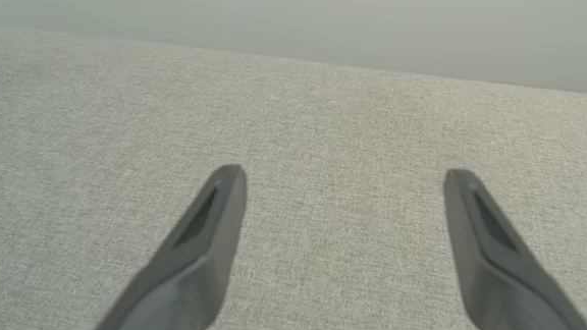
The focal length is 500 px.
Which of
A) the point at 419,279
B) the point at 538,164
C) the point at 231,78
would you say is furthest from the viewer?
the point at 231,78

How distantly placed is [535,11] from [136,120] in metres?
0.48

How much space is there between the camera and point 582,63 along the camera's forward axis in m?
0.60

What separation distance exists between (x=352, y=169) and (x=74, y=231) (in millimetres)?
168

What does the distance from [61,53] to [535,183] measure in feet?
1.35

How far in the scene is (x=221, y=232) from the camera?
0.307 feet

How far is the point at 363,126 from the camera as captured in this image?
36.8cm

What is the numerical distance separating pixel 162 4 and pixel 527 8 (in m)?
0.49

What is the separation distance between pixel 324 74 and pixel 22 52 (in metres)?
0.27

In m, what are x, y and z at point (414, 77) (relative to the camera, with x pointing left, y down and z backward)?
(-0.112, -0.080, -0.453)

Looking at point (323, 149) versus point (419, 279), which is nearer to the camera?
point (419, 279)

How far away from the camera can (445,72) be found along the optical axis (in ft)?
2.17

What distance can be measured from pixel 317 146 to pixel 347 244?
89 millimetres

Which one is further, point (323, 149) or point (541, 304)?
point (323, 149)

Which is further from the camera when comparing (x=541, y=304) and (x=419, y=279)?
(x=419, y=279)

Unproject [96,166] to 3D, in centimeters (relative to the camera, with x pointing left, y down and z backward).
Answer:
(12.5, 0.1, -32.9)

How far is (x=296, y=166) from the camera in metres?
0.33

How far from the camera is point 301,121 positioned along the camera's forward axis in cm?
37.2

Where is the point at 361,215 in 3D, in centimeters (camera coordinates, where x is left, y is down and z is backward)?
(-4.0, 3.0, -29.7)

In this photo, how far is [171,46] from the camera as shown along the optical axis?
49.9 cm

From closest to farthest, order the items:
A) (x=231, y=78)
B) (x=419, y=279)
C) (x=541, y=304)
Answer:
(x=541, y=304), (x=419, y=279), (x=231, y=78)

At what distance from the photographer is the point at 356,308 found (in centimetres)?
25.0

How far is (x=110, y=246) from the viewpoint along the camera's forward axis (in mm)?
279
